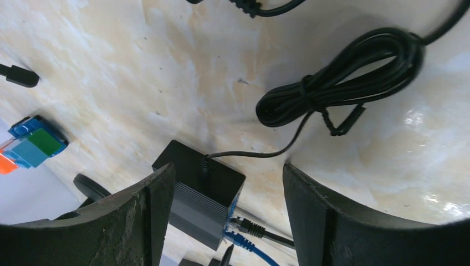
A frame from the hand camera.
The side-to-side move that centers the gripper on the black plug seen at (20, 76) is 8 inches left.
